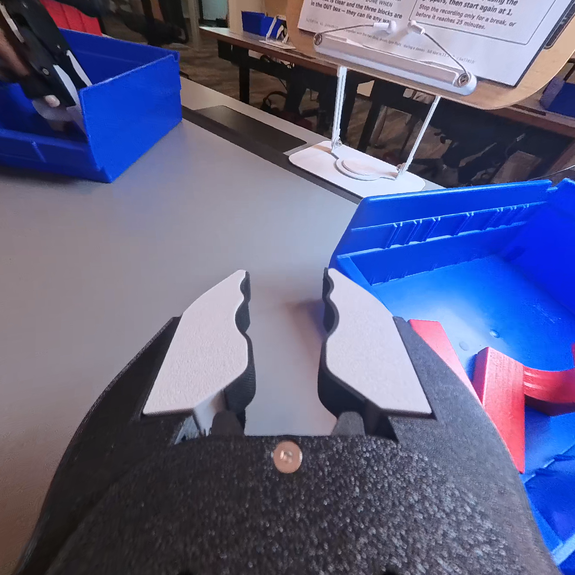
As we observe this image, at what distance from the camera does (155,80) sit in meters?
0.36

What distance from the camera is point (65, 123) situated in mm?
378

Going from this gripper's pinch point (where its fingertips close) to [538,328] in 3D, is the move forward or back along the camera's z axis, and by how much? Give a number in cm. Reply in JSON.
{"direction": "forward", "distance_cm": 11.4}

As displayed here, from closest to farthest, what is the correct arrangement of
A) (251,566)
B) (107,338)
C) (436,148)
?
(251,566), (107,338), (436,148)

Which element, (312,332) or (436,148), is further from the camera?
(436,148)

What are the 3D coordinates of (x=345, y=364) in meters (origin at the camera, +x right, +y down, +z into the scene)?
(0.018, 0.024, 0.074)

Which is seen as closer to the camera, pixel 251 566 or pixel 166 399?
pixel 251 566

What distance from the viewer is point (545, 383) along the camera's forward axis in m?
0.20

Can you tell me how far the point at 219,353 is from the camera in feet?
0.25

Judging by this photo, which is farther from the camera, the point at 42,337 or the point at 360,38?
the point at 360,38

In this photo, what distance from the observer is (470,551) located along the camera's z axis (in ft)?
0.13

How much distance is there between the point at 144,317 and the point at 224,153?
340 millimetres

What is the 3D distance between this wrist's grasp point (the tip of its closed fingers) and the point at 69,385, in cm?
17.1

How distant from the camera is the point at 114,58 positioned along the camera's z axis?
430 mm

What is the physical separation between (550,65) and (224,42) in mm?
2220

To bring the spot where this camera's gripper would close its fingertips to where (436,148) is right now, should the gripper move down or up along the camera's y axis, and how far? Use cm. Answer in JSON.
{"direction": "up", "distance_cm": 162.1}

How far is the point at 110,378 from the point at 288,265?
18.5cm

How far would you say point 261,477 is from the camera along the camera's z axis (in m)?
0.05

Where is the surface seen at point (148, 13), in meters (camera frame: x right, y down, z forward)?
(-1.359, -2.687, 2.362)

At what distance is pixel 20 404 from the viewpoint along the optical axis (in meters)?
0.16

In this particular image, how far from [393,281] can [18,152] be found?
46.0 centimetres

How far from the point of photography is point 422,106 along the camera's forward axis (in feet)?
4.32

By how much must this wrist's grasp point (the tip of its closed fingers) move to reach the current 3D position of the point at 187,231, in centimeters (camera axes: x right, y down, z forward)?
(-11.7, -5.7, 13.9)

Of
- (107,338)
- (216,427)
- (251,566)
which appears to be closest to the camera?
(251,566)

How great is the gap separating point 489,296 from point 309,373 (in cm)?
24.0

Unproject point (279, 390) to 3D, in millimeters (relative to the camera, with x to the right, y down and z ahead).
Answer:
(-6, 79, 184)

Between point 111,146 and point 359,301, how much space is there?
37.0cm
